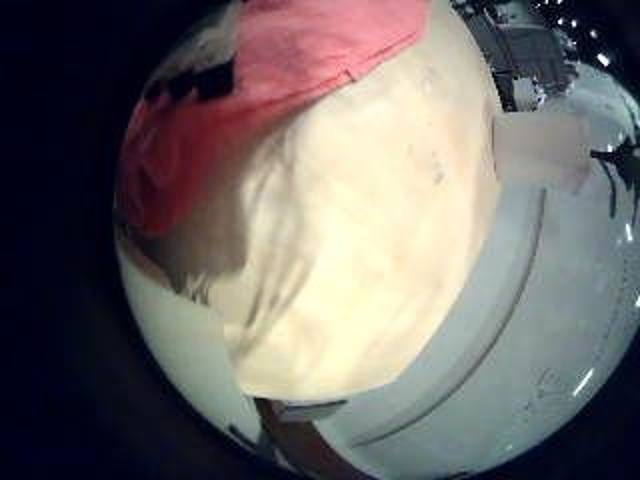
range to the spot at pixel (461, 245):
22 cm
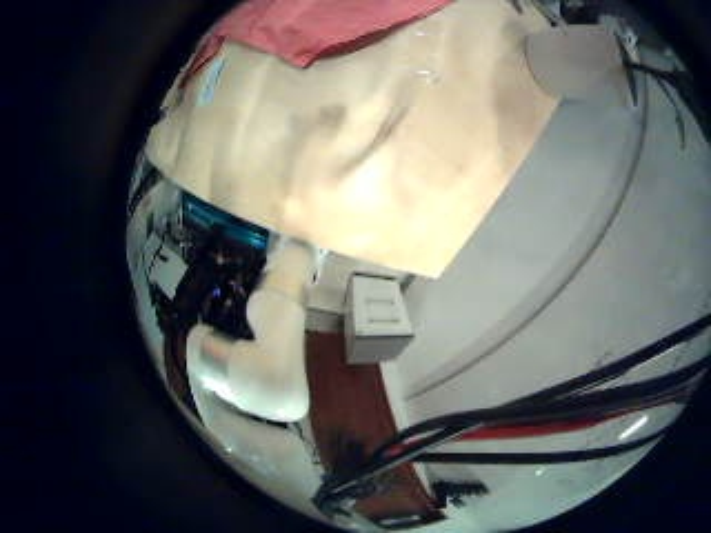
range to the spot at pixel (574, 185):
57 cm
